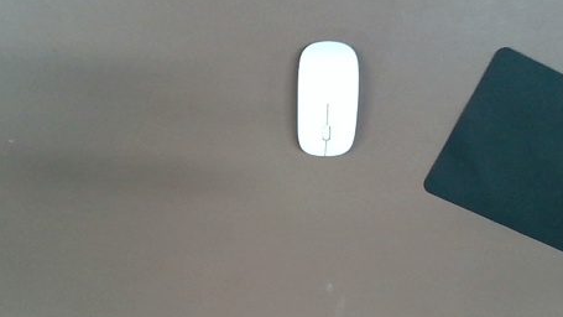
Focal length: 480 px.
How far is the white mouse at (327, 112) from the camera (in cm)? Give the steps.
Actual span ≈ 11.1 cm
Edge pixels: (327, 41), (327, 155)
Span in pixels = 155 − 41 = 114 px
Distance from the camera = focal length × actual span / span in pixels = 480 × 11.1 / 114 = 46.7 cm
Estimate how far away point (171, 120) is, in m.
0.490
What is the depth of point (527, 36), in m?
0.458
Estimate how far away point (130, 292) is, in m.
0.554
